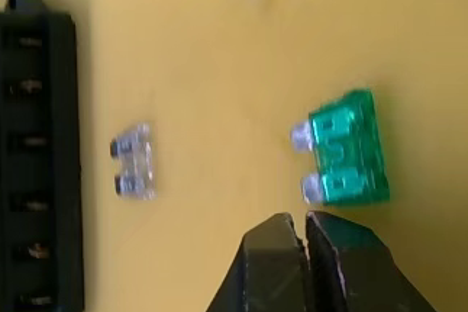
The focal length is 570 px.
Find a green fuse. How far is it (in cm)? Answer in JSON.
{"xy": [345, 148], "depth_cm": 9.6}
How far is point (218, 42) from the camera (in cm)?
12.1
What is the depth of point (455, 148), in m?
0.086
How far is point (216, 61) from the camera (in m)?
0.122
